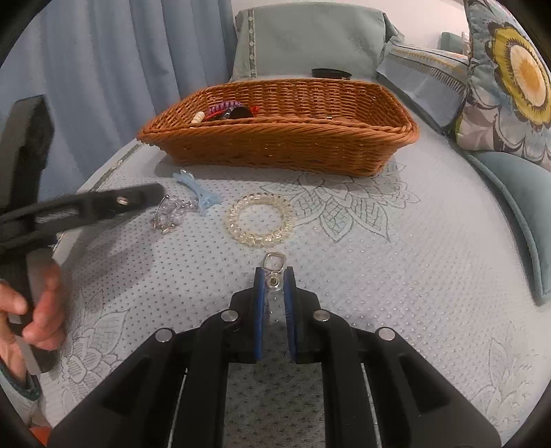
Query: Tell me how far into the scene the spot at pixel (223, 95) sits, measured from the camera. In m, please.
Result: 0.299 metres
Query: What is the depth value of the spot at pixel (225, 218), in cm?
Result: 16.9 centimetres
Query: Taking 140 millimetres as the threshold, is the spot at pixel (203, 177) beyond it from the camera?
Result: Yes
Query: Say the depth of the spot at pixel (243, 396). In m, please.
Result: 0.083 metres
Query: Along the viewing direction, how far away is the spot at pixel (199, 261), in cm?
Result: 14.3 centimetres
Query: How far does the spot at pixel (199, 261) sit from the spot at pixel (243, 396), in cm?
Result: 9.5 centimetres
